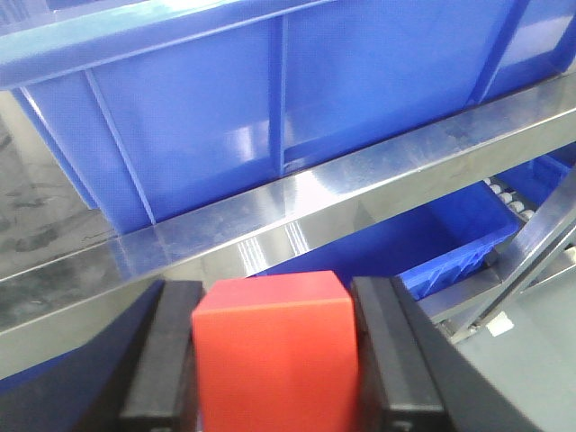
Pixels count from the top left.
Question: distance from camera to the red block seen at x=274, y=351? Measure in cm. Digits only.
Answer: 9.6

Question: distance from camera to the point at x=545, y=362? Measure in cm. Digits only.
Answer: 108.9

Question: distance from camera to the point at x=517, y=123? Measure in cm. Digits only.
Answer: 36.3

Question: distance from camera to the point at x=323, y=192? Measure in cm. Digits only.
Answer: 32.4

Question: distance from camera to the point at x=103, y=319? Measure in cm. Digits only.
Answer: 29.4

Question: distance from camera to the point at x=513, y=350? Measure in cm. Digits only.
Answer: 110.6

